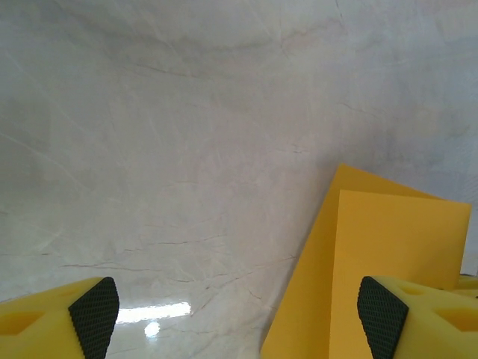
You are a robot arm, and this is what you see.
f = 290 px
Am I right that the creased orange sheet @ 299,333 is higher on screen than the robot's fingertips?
No

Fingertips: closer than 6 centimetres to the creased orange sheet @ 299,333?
No

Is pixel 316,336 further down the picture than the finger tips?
Yes

